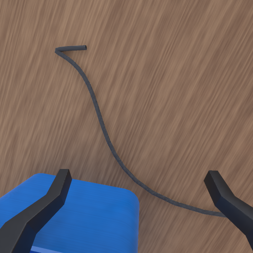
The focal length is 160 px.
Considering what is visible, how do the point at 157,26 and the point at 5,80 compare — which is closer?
the point at 157,26

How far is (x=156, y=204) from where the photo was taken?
165 mm

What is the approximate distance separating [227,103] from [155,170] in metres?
0.09

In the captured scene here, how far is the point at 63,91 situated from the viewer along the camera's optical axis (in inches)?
6.14

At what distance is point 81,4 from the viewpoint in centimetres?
14.1

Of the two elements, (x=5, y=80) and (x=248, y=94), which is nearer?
(x=248, y=94)

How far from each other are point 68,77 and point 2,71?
6.9 cm

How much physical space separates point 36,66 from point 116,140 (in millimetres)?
106

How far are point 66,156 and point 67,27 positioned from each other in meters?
0.12

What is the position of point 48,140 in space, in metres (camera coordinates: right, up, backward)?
(-0.082, -0.015, -0.166)

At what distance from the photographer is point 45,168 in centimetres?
17.2

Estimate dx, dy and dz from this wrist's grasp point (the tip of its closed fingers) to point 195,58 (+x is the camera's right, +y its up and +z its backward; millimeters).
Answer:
(51, 93, -25)

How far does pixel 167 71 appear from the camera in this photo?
143 mm

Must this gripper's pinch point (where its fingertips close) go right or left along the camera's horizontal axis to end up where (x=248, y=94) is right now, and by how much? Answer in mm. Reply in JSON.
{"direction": "right", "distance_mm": 98}

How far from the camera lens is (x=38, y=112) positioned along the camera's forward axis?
16.2 cm

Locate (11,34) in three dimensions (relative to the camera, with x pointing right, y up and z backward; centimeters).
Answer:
(-11.0, 8.8, -15.2)

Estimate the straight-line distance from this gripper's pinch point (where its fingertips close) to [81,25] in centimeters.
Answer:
13.9

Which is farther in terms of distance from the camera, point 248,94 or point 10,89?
point 10,89

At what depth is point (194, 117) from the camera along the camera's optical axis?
147 mm

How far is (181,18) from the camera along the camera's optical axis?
135 millimetres

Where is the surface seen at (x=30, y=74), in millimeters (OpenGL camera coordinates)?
(-94, 51, -157)

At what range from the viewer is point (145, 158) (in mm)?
159

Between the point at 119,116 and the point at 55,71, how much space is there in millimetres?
75

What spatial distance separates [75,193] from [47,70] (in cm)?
11.9
